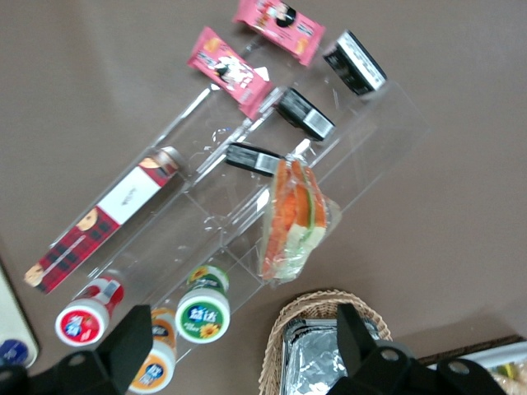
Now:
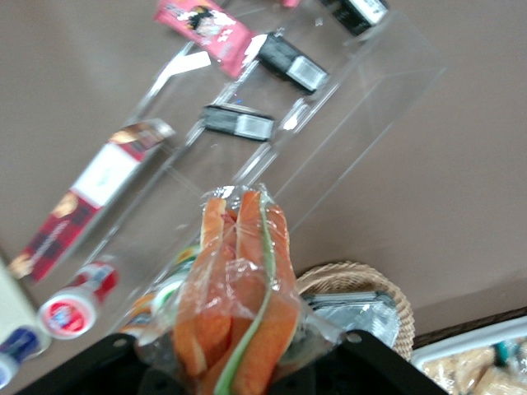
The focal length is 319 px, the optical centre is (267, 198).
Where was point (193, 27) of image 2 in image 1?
[220, 74]
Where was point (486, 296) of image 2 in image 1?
[457, 329]
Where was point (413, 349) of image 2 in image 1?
hidden
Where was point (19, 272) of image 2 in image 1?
[31, 282]
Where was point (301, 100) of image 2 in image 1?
[307, 144]
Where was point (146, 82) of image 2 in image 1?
[168, 115]
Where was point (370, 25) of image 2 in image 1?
[371, 90]
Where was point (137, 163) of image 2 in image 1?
[158, 187]
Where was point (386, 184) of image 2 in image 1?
[373, 221]
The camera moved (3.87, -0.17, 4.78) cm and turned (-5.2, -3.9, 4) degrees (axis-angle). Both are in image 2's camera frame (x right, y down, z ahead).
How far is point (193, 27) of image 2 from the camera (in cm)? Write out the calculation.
Match in image 1: (220, 74)
Lens distortion: small
With the camera's turn undone = (220, 74) rotated by (5.2, 3.9, -4) degrees = (231, 44)
Disparity in x = 231 - 193 = 38 px
Pixels from centre = 231 - 267 = -36 px
Depth = (focal length × move right - pixels from centre × move ahead) / disparity = (319 × 3.87 - (-36) × 4.78) / 38 = (1234.53 - (-172.08)) / 38 = 1406.61 / 38 = 37.0 cm
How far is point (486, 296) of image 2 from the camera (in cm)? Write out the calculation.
Match in image 1: (457, 329)
Lens distortion: small
With the camera's turn undone = (457, 329) rotated by (5.2, 3.9, -4) degrees = (489, 287)
Disparity in y = 287 - 296 = -9 px, too small to triangulate
Estimated depth ≈ 57.3 cm
